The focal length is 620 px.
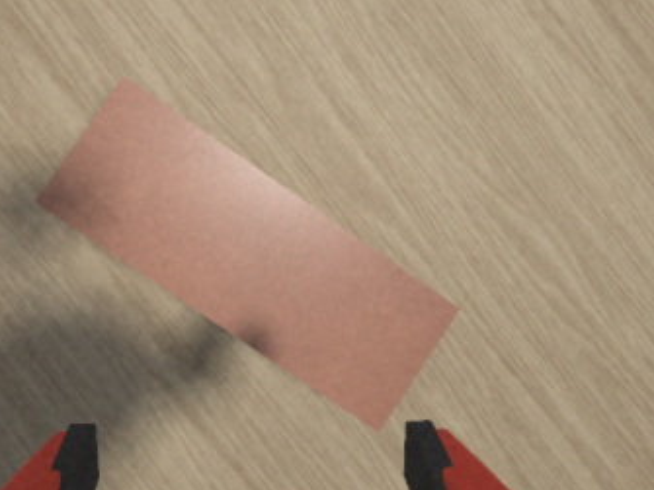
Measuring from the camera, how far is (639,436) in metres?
0.339

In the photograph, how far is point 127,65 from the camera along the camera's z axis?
25.7 centimetres

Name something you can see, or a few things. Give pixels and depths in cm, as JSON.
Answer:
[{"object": "block", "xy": [248, 254], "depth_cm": 23.3}]

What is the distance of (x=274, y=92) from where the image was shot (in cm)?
27.4

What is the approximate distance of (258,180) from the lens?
0.755 ft

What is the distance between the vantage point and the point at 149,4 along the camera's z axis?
255mm
